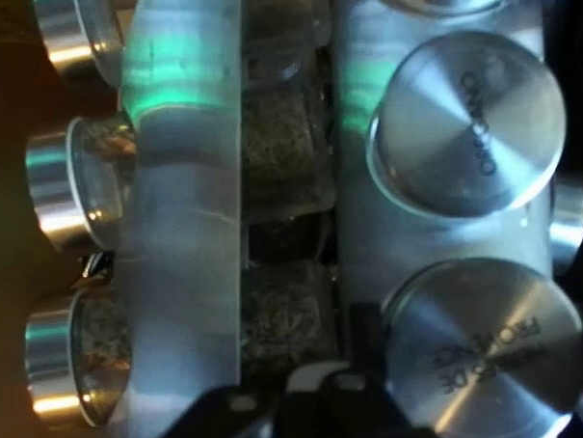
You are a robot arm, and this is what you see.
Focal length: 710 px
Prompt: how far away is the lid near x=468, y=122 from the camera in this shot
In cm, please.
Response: The depth is 16.8cm.

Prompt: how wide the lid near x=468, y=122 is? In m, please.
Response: It's about 0.046m across.

